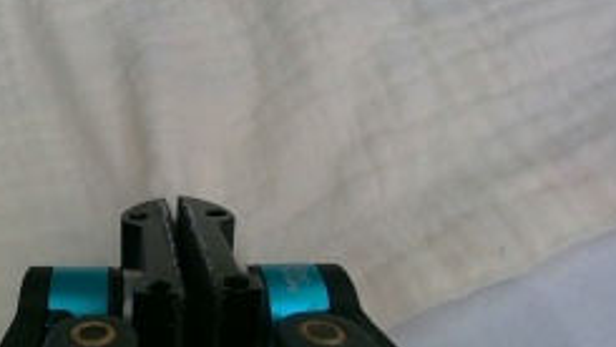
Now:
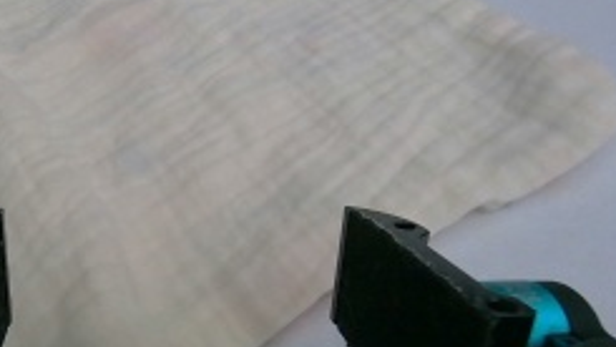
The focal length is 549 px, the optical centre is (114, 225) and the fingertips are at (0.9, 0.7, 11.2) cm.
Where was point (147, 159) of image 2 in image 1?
[457, 0]
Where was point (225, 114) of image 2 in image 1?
out of view
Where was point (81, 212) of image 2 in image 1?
[373, 47]
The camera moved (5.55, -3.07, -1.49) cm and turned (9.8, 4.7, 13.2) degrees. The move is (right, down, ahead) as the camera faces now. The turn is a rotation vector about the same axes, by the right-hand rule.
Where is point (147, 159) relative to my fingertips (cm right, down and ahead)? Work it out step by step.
Same point in image 1: (457, 0)
Lens distortion: small
Corrected for the turn = (457, 0) rotated by (-9.8, -4.7, -13.2) degrees = (336, 51)
Parallax in x = 336 - 147 = 189 px
Pixels from centre = 336 - 114 = 222 px
Depth = (focal length * move right - pixels from centre * move ahead) / parallax = (549 * 5.55 - 222 * (-1.49)) / 189 = (3046.95 - (-330.78)) / 189 = 3377.73 / 189 = 17.9 cm
Right of the camera = (x - centre x) * depth / focal length = (147 - 114) * 17.9 / 549 = 1.1 cm
Down from the camera = (y - centre y) * depth / focal length = (159 - 225) * 17.9 / 549 = -2.2 cm
Offset = (right, down, depth) - fingertips = (1.1, -2.2, 17.9) - (0.9, 0.7, 11.2) = (0.2, -2.9, 6.7) cm
Between the fingers? no
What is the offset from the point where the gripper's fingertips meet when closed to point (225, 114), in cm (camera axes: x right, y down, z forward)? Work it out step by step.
Same point in image 1: out of view, so can't triangulate
Depth by eye ~ 18.2 cm
Right of the camera = (x - centre x) * depth / focal length = (225 - 114) * 18.2 / 549 = 3.7 cm
Down from the camera = (y - centre y) * depth / focal length = (114 - 225) * 18.2 / 549 = -3.7 cm
Offset = (right, down, depth) - fingertips = (3.7, -3.7, 18.2) - (0.9, 0.7, 11.2) = (2.8, -4.4, 7.0) cm
Between the fingers? no
